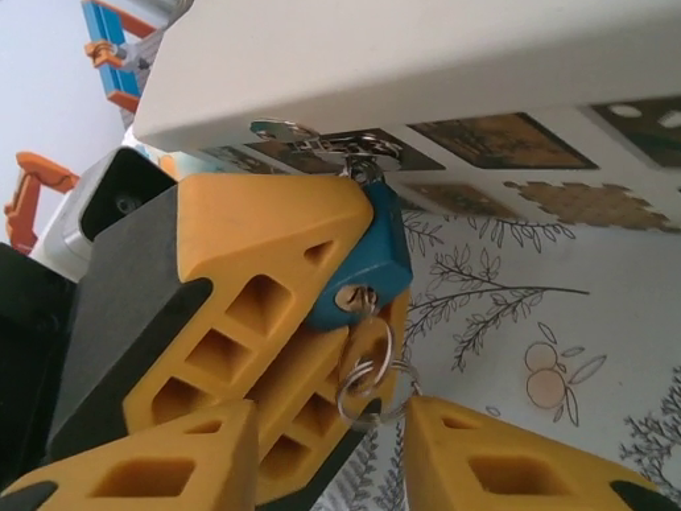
Checking pixel 287,264 against pixel 624,139, the farther from the camera turns out to be pixel 287,264.
Pixel 199,456 has a depth from the camera of 72mm.
Compared with pixel 368,12, pixel 338,402 is farther from the lens by 28mm.
The range from the camera to pixel 347,168 is 121mm.
Looking through the camera, pixel 494,358 is about 144mm away.
The distance separating pixel 494,358 and pixel 287,264 is roughly 76mm.
The estimated distance from pixel 624,139 to pixel 338,402 is 73mm.
